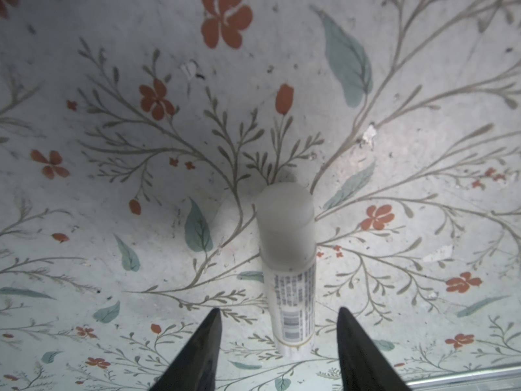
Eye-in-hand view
From the end effector fingertips to the white tube at x=287, y=257 it is 3.0 cm.
